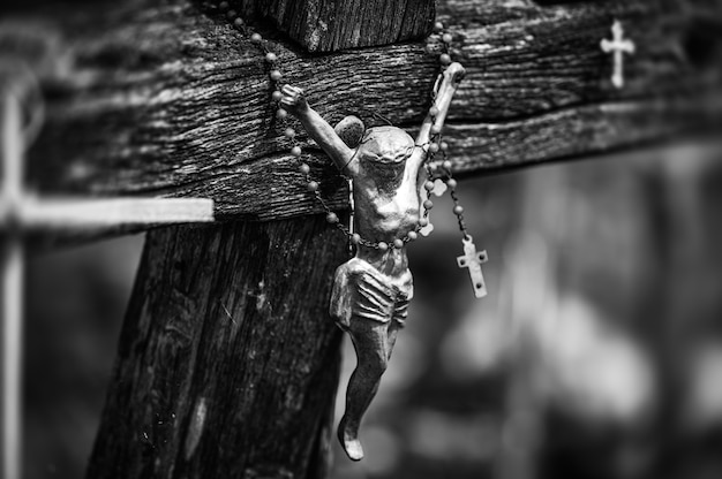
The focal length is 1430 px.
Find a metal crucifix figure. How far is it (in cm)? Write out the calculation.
Position in the image: (377, 222)
Edges: (360, 457), (453, 63)
Apparent span = sqrt((453 - 360)**2 + (457 - 63)**2) = 405 px
Physical span ~ 24.6 cm
Distance from the camera = focal length * physical span / apparent span = 1430 * 24.6 / 405 = 86.9 cm
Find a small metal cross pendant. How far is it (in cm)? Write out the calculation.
Position in the image: (618, 52)
Edges: (617, 20), (618, 88)
Apparent span = sqrt((618 - 617)**2 + (88 - 20)**2) = 68 px
Physical span ~ 5.0 cm
Distance from the camera = focal length * physical span / apparent span = 1430 * 5.0 / 68 = 105.1 cm
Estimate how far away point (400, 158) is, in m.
0.86
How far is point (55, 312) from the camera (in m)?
1.24
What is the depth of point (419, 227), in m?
0.88
